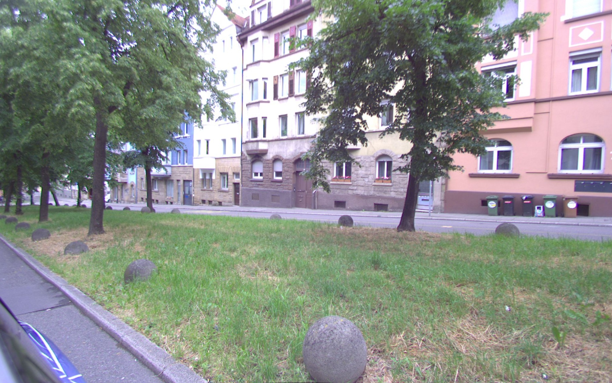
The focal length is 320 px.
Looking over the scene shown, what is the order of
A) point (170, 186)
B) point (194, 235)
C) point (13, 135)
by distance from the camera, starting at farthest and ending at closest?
point (170, 186)
point (13, 135)
point (194, 235)

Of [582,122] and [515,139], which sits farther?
[515,139]

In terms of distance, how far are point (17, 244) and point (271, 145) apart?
1859cm

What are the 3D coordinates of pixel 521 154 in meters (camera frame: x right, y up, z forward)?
(10.19, 1.60, 14.68)

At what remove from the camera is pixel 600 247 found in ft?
18.1

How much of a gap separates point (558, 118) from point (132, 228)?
17.6 metres

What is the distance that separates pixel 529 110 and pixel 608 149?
319cm

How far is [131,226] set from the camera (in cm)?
1140

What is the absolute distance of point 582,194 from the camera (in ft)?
43.7

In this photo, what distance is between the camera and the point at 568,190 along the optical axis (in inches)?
536

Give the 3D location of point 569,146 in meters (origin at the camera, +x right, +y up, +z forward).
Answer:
(11.59, 1.84, 13.75)

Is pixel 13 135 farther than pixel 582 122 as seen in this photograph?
No

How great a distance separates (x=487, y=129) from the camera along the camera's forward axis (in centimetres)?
636

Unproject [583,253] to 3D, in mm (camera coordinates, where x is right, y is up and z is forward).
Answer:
(4586, -998, 5171)

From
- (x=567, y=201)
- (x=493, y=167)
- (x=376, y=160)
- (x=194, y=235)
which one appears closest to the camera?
(x=194, y=235)

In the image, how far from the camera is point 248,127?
1081 inches

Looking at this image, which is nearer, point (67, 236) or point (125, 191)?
point (67, 236)

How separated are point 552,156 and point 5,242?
21.0m

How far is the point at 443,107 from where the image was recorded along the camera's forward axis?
6361 mm

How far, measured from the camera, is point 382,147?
19452 mm

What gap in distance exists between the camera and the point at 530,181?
47.6 feet

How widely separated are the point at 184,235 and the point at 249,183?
788 inches

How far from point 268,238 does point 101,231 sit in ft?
18.6
